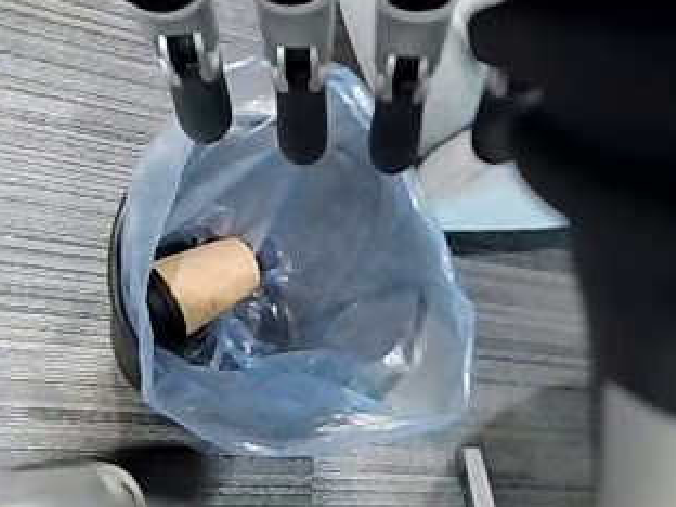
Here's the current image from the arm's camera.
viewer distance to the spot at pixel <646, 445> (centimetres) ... 6.4
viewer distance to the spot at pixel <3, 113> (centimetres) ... 59.9
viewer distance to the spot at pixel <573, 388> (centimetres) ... 74.8
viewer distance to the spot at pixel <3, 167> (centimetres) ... 59.1
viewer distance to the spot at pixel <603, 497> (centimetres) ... 7.3
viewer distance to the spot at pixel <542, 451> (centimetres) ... 71.4
